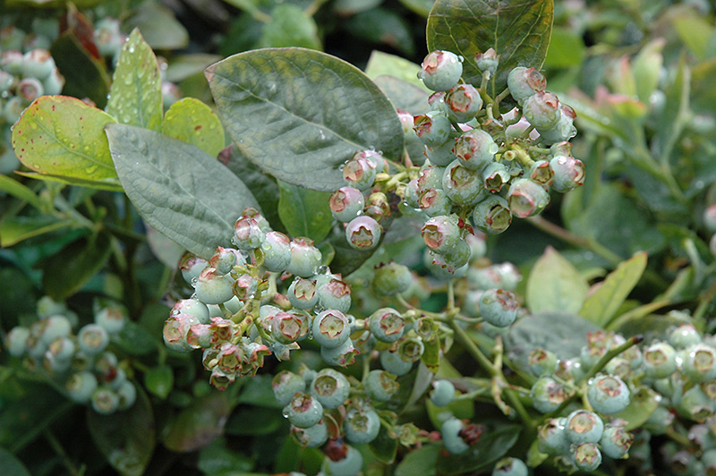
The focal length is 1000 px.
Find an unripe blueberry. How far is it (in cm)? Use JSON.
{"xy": [440, 70], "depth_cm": 24.2}
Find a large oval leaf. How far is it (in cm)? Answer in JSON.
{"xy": [302, 113], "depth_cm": 27.8}
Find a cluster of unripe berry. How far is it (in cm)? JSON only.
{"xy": [465, 161], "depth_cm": 23.9}
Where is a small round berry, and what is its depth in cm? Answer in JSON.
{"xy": [526, 198], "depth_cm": 23.6}
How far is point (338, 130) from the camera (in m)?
0.282
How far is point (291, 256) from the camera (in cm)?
25.6
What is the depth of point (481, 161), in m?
0.239
